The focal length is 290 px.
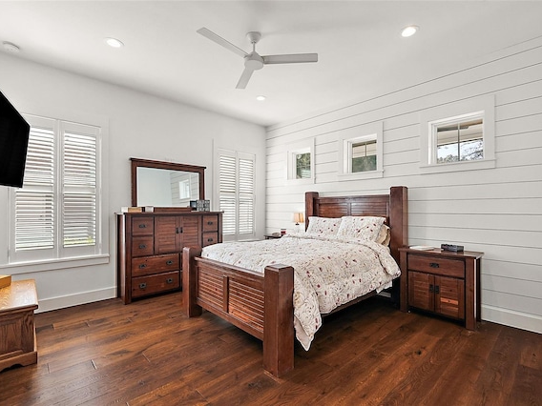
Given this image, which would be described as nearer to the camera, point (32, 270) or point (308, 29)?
point (308, 29)

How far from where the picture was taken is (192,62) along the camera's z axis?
358 cm

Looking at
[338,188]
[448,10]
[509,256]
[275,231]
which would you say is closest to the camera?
[448,10]

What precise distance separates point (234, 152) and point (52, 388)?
14.4 ft

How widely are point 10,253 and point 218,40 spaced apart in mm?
3435

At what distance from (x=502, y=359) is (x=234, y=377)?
2.28 metres

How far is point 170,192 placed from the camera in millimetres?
4771

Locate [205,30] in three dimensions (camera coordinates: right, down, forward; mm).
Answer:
(-543, -1449, 2413)

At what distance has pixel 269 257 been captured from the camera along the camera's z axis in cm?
273

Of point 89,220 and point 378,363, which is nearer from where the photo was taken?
point 378,363

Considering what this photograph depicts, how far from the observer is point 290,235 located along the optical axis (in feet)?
14.5

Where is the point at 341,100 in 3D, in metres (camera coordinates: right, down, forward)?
(1.17, -1.71, 4.73)

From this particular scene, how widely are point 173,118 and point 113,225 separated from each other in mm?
1966

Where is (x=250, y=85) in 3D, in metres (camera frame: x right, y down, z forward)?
(-0.29, -1.72, 4.20)

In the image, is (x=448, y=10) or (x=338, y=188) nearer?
(x=448, y=10)

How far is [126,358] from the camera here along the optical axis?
251 centimetres

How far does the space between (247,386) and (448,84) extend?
405cm

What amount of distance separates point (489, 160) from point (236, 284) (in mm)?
3150

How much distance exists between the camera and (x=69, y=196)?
3862 millimetres

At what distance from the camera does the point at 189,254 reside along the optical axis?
3466mm

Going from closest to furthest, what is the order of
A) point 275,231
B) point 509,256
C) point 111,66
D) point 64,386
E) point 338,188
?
point 64,386, point 509,256, point 111,66, point 338,188, point 275,231

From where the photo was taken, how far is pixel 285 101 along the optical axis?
15.8 feet

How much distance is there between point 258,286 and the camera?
2.51 metres
